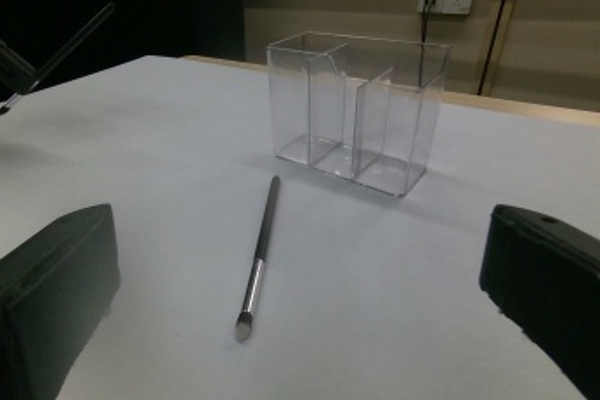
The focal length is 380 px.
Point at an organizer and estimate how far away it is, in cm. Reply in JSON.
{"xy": [356, 83], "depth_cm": 26.4}
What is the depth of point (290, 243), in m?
0.25
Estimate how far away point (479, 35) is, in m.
1.30
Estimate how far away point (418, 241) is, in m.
0.25
